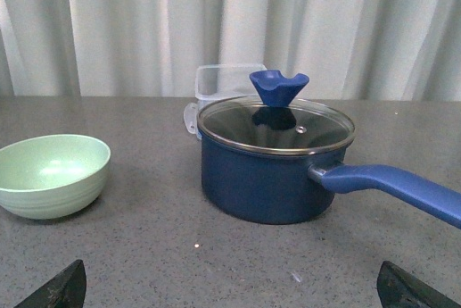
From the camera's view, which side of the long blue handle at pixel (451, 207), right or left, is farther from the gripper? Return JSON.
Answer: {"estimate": "right"}
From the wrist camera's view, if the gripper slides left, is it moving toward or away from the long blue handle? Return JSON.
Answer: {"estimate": "away from"}
